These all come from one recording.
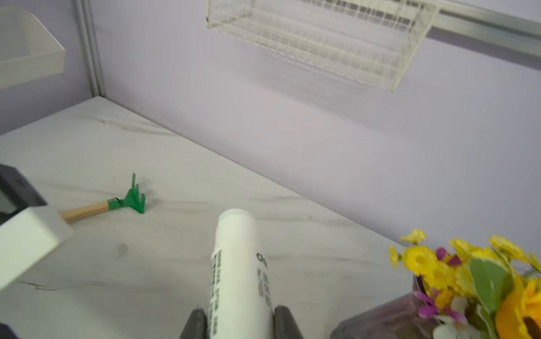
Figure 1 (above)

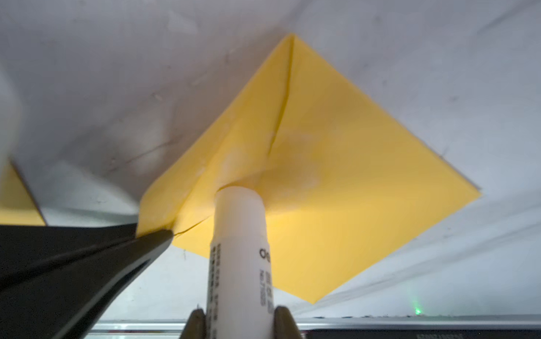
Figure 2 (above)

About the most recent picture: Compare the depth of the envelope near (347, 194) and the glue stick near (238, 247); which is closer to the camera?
glue stick
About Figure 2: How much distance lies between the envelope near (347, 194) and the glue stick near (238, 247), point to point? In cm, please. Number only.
5.9
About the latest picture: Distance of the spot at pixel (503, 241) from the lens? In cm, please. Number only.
14.8
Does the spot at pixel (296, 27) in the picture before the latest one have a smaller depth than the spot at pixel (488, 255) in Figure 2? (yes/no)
no
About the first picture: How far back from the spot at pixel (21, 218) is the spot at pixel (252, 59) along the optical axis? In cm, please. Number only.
44.9
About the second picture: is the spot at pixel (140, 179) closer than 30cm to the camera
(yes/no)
yes
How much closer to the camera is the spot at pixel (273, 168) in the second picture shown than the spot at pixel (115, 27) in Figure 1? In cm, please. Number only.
51.7
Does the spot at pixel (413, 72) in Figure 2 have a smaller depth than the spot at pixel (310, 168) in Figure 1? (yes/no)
yes
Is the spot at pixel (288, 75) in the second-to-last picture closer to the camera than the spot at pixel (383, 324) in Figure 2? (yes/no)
no
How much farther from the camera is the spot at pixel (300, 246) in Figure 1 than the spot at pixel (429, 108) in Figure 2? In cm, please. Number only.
41.0
